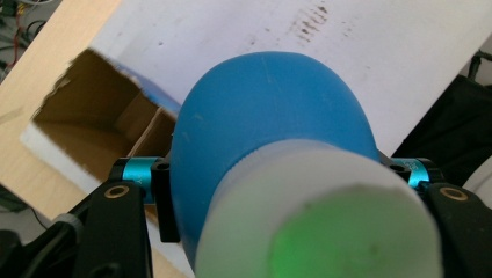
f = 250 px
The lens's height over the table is 42 centimeters.
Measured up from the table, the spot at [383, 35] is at 0 centimeters.
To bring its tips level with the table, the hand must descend 31 centimeters.
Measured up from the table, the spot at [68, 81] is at 15 centimeters.
